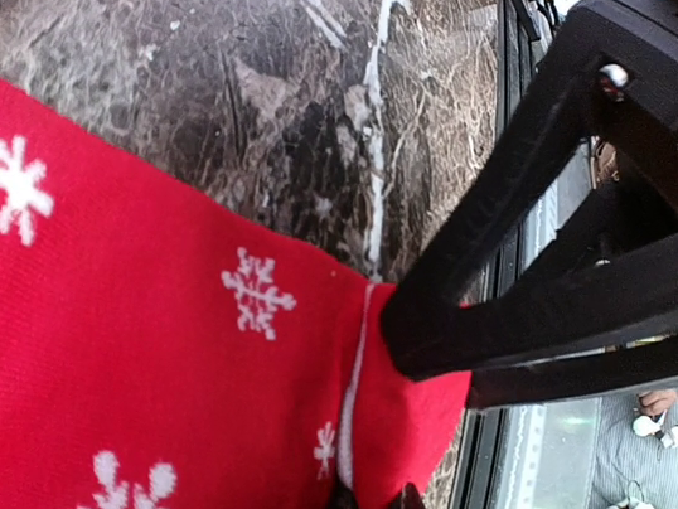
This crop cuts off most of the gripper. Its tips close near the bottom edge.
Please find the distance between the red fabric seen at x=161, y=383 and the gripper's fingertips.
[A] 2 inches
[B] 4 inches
A
